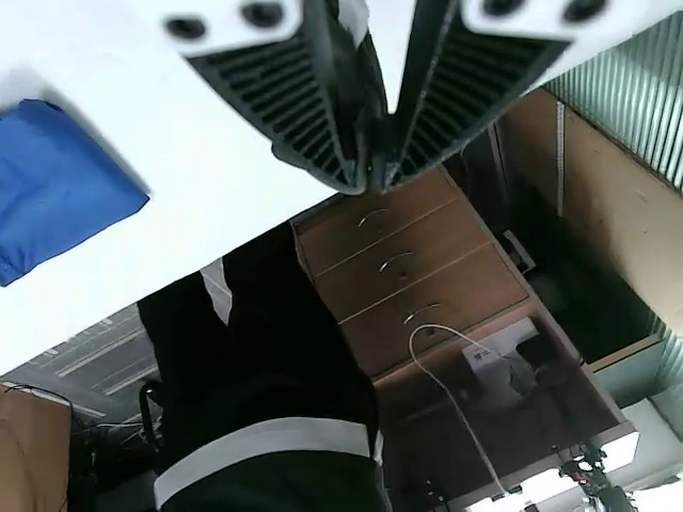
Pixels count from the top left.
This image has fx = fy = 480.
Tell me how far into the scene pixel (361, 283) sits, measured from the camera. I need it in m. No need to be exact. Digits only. 1.4
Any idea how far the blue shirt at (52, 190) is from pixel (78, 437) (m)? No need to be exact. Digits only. 2.2
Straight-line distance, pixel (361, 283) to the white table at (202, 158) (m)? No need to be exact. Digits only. 1.0
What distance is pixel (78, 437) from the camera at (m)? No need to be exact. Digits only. 2.2
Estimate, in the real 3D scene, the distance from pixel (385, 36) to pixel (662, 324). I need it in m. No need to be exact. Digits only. 1.4
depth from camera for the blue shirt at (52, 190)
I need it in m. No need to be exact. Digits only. 0.4
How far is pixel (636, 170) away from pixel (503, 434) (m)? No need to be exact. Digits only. 0.7
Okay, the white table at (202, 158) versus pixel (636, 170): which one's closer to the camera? white table at (202, 158)
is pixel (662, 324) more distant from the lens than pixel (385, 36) Yes
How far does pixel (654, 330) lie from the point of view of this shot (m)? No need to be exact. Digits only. 1.5
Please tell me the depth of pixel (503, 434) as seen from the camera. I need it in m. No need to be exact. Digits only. 1.3
